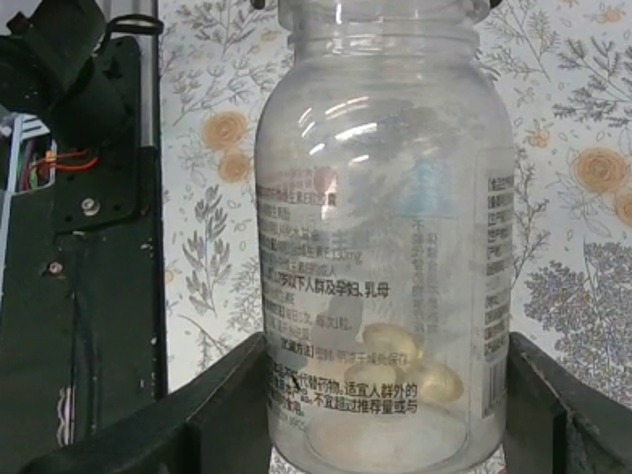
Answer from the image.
viewer distance to the spot at (406,99)	4.2in
measured depth of the spot at (548,75)	19.8in
the spot at (54,206) camera range	21.1in
front-most of the spot at (34,54), the spot at (104,251)	the spot at (34,54)
the spot at (351,385) distance from lens	4.3in
the spot at (138,448) → the spot at (406,99) length	2.7in
dist the spot at (34,54) to the spot at (104,251)	5.9in
the spot at (138,448) distance to camera	3.3in
